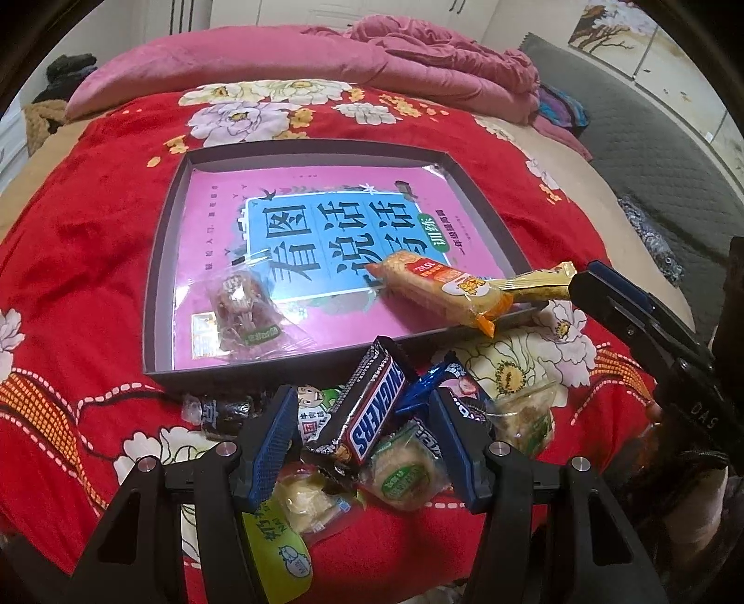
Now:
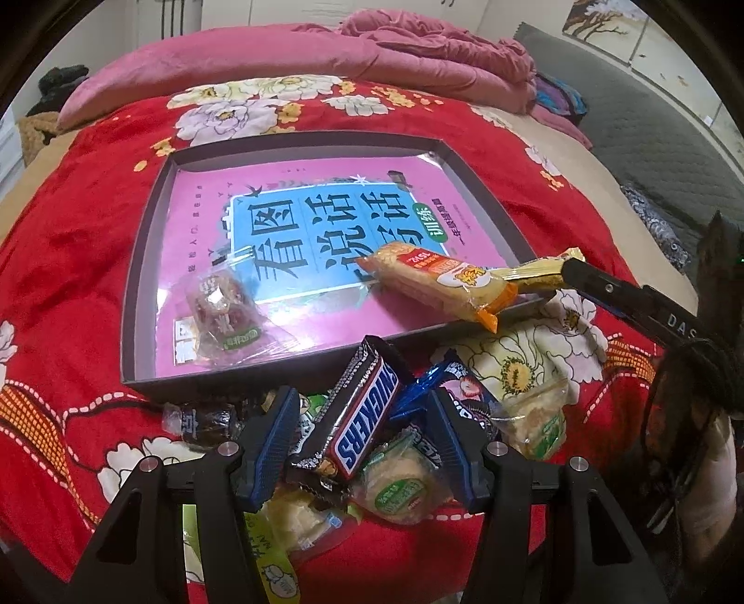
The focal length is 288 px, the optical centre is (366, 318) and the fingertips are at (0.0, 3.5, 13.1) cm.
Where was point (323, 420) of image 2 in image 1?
[339, 411]
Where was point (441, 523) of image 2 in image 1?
[439, 512]
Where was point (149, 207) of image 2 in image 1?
[167, 205]
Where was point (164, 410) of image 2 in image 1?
[183, 400]
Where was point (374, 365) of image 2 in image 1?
[385, 363]
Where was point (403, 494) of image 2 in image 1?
[407, 480]
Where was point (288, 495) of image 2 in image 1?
[301, 480]
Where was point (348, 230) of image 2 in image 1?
[357, 237]
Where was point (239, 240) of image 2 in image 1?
[255, 242]
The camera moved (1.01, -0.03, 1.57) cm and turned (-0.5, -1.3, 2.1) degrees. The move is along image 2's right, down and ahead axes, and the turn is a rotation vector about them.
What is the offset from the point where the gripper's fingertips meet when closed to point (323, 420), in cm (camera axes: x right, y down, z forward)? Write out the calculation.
Match in image 1: (339, 411)
Lens distortion: small
Without the rotation = (339, 411) rotated by (0.5, 1.3, -2.1) degrees = (349, 409)
Parallax in x = 349 - 323 = 26 px
Pixels from centre = 349 - 366 = -17 px
Depth = (focal length × move right - pixels from centre × move ahead) / parallax = (288 × 1.01 - (-17) × 1.57) / 26 = (290.88 - (-26.69)) / 26 = 317.57 / 26 = 12.2 cm
Right of the camera ≈ -1.9 cm
Down from the camera ≈ 4.6 cm
From the fingertips = (right, down, depth) - fingertips = (-1.9, 4.6, 12.2) - (0.0, 3.5, 13.1) = (-1.9, 1.1, -0.9) cm
Between the fingers? yes
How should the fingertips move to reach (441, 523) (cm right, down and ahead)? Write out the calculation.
Match in image 1: (439, 512)
Lens distortion: too large to triangulate
Depth by eye ≈ 12.9 cm
Right of the camera ≈ 4.3 cm
Down from the camera ≈ 11.7 cm
From the fingertips = (right, down, depth) - fingertips = (4.3, 11.7, 12.9) - (0.0, 3.5, 13.1) = (4.3, 8.2, -0.2) cm
Between the fingers? no
